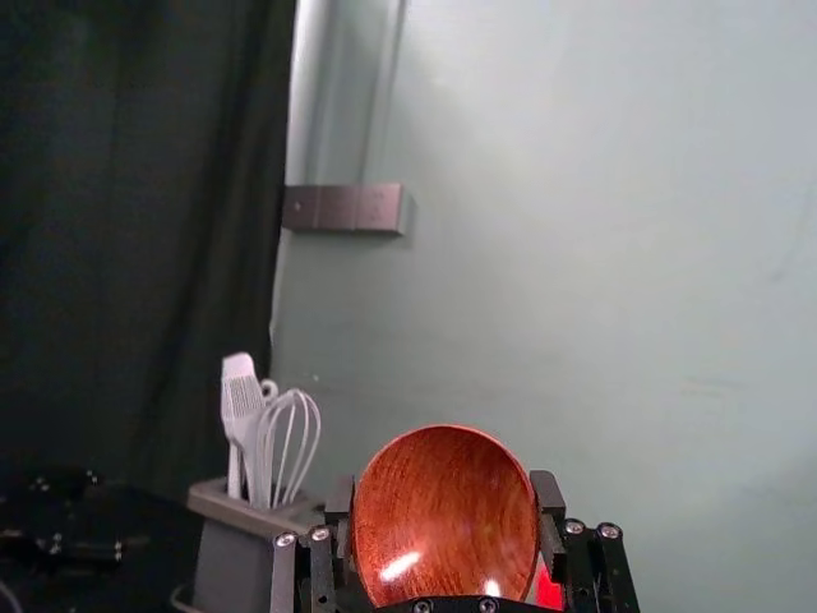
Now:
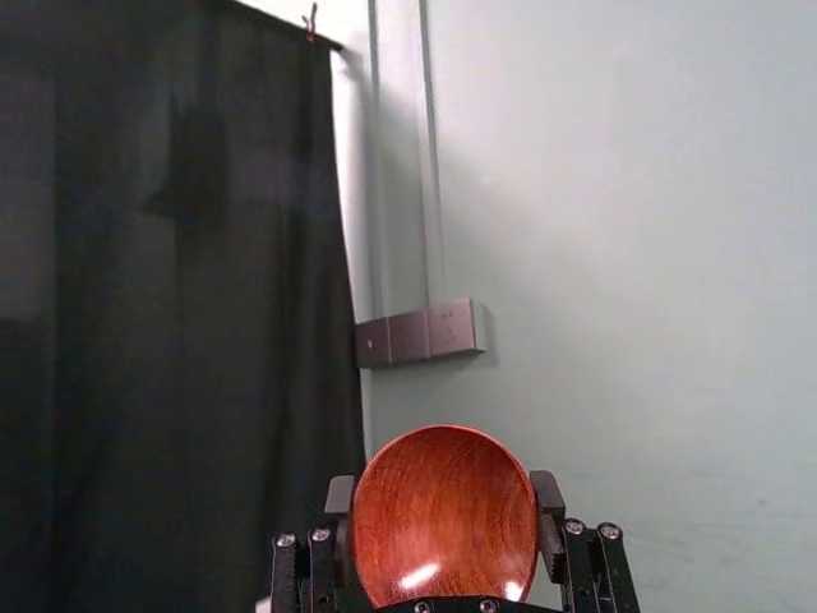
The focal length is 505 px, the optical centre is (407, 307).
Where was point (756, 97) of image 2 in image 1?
[673, 75]
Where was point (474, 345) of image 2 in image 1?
[395, 227]
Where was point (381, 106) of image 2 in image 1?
out of view
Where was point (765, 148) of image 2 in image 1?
[666, 119]
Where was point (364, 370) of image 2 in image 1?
[285, 230]
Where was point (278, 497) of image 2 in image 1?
[187, 327]
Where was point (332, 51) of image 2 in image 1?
out of view
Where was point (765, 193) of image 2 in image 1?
[655, 155]
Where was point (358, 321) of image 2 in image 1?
[288, 183]
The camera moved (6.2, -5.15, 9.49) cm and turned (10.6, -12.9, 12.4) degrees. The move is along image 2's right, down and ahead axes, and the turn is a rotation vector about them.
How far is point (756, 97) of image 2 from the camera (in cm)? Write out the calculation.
Match in image 1: (673, 75)
Lens distortion: small
Without the rotation = (673, 75) rotated by (-10.6, 12.9, -12.4) degrees = (756, 90)
Parallax in y = 90 - 97 = -7 px, too small to triangulate
Depth by eye ~ 62.1 cm
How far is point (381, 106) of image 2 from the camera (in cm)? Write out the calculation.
Match in image 1: out of view, so can't triangulate
Depth by eye ~ 102.0 cm
